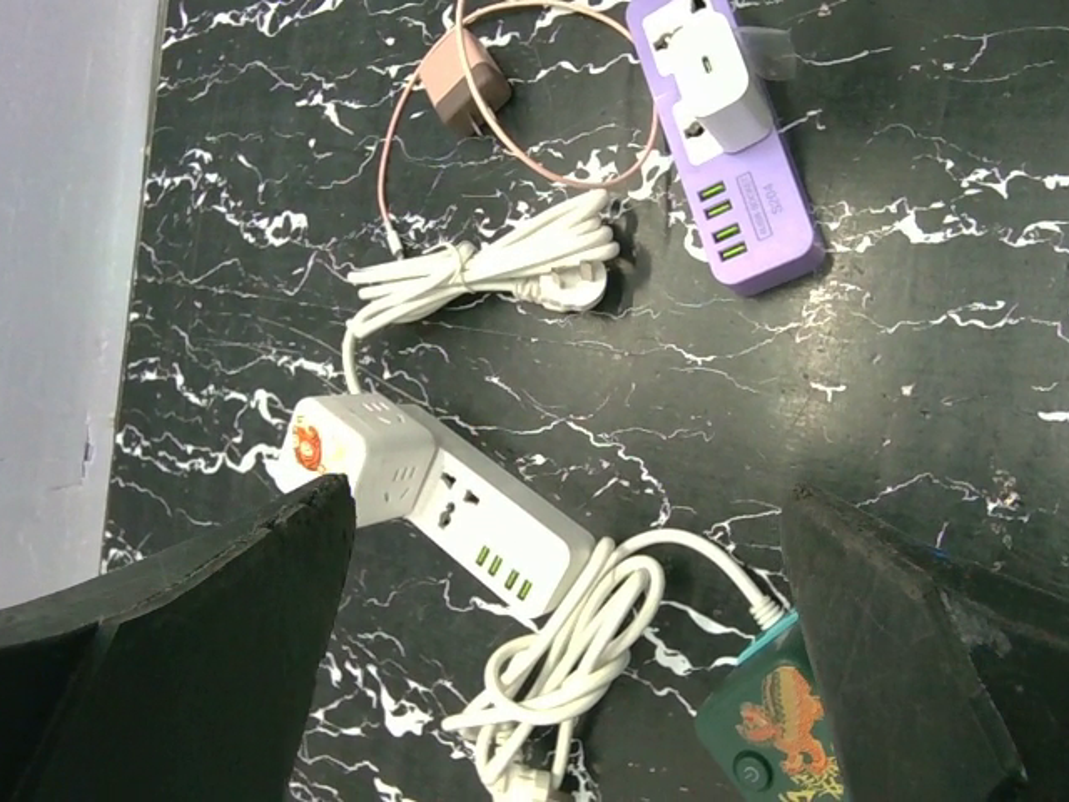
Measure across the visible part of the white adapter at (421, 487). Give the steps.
Real size: about 17.2 cm
Edge pixels: (292, 418), (580, 572)
Size in the image = sqrt((580 - 292)^2 + (572 - 418)^2) = 327 px
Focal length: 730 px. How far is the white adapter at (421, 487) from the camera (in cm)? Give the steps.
Depth = focal length * real size / size in the image = 730 * 17.2 / 327 = 38.4 cm
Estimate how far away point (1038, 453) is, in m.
0.303
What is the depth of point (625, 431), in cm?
39.2
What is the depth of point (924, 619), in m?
0.088
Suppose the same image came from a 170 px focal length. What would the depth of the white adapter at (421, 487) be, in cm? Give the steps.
Depth = focal length * real size / size in the image = 170 * 17.2 / 327 = 8.9 cm
